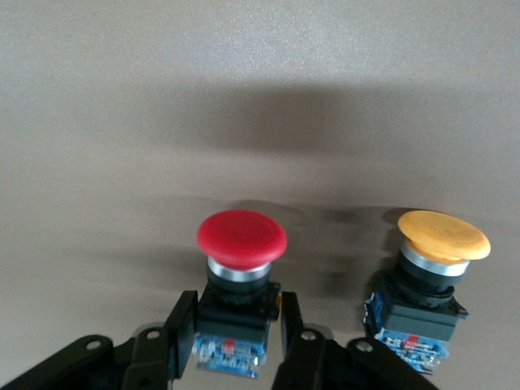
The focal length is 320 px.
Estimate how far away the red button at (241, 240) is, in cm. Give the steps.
Real size: about 3.8 cm
Opposite edges: (197, 240), (286, 240)
Apparent size = 286 - 197 = 89 px
Depth = focal length * real size / apparent size = 320 * 3.8 / 89 = 13.7 cm
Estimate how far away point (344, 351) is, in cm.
11.3
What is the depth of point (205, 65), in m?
0.151
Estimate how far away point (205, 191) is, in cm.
17.3
